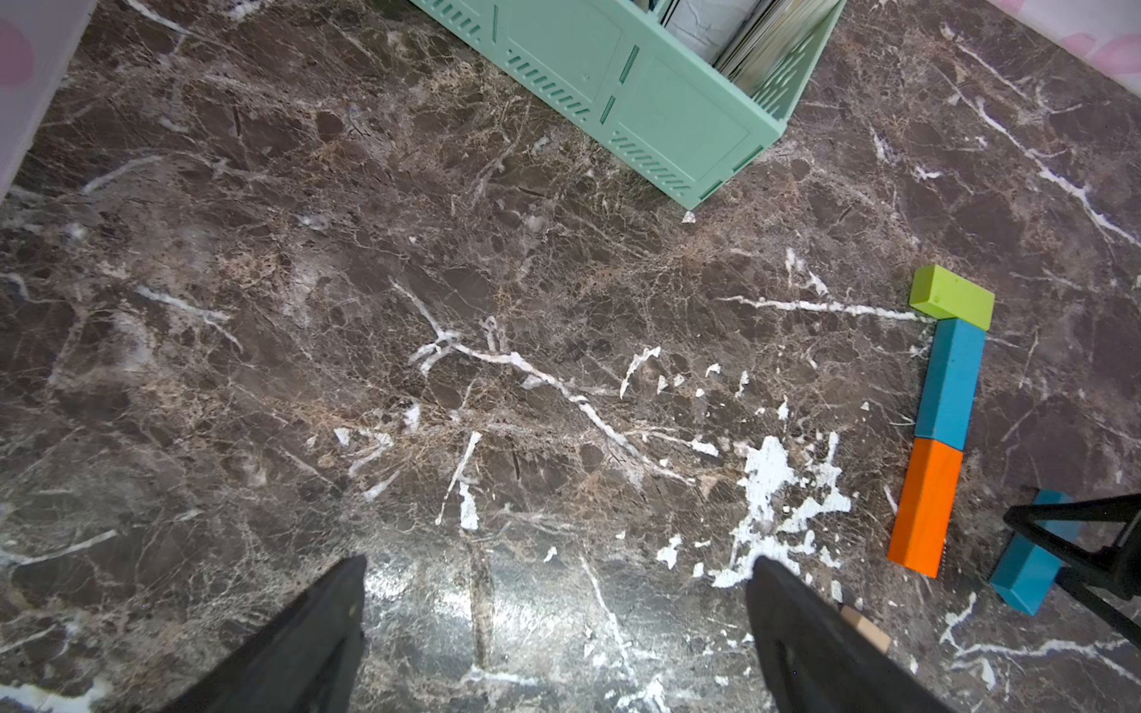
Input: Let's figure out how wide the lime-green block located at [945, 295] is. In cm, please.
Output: 3.3 cm
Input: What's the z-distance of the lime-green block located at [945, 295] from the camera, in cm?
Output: 30.3 cm
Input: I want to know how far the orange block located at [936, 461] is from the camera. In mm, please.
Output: 291 mm
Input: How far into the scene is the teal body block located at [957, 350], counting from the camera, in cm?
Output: 30.2 cm
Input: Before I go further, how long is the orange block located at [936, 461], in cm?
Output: 8.8 cm
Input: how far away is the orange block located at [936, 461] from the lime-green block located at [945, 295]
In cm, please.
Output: 11.7 cm
